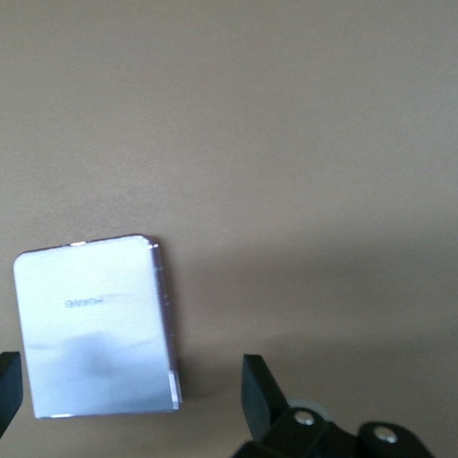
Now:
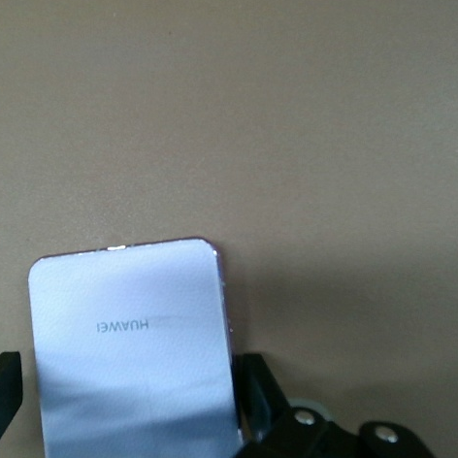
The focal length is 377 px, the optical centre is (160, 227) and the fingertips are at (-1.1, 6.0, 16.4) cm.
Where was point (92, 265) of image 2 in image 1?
[60, 257]
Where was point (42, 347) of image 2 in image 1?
[26, 320]
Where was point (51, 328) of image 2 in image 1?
[32, 306]
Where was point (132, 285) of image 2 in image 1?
[89, 272]
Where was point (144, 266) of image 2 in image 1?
[97, 257]
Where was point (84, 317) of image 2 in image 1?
[56, 297]
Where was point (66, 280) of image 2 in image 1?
[41, 270]
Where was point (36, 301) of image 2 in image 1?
[20, 285]
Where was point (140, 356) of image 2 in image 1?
[97, 324]
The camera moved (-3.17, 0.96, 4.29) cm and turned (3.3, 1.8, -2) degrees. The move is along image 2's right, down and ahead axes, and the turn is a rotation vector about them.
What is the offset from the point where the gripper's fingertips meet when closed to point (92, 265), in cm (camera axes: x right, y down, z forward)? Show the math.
In image 1: (60, 257)
Lens distortion: small
Corrected for the turn = (60, 257) rotated by (-3.3, -1.8, 2) degrees = (45, 276)
Parallax in x = 45 − 92 = -47 px
Pixels from centre = 45 − 160 = -115 px
Depth = (focal length × move right − pixels from centre × move ahead) ÷ parallax = (377 × (-3.17) − (-115) × 4.29) ÷ (-47) = (-1195.09 − (-493.35)) ÷ (-47) = -701.74 ÷ (-47) = 14.9 cm
Right of the camera = (x − centre x) × depth ÷ focal length = (92 − 160) × 14.9 ÷ 377 = -2.7 cm
Down from the camera = (y − centre y) × depth ÷ focal length = (265 − 227) × 14.9 ÷ 377 = 1.5 cm
From the fingertips = (right, down, depth) − fingertips = (-2.7, 1.5, 14.9) − (-1.1, 6.0, 16.4) = (-1.6, -4.5, -1.5) cm
Is that point where the fingertips would close? no
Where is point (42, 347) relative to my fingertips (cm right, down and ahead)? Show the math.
In image 1: (26, 320)
Lens distortion: small
Corrected for the turn = (26, 320) rotated by (-3.3, -1.8, 2) degrees = (7, 340)
Parallax in x = 7 − 42 = -35 px
Pixels from centre = 7 − 160 = -153 px
Depth = (focal length × move right − pixels from centre × move ahead) ÷ parallax = (377 × (-3.17) − (-153) × 4.29) ÷ (-35) = (-1195.09 − (-656.37)) ÷ (-35) = -538.72 ÷ (-35) = 15.4 cm
Right of the camera = (x − centre x) × depth ÷ focal length = (42 − 160) × 15.4 ÷ 377 = -4.8 cm
Down from the camera = (y − centre y) × depth ÷ focal length = (347 − 227) × 15.4 ÷ 377 = 4.9 cm
From the fingertips = (right, down, depth) − fingertips = (-4.8, 4.9, 15.4) − (-1.1, 6.0, 16.4) = (-3.7, -1.1, -1.0) cm
Is that point where the fingertips would close? maybe
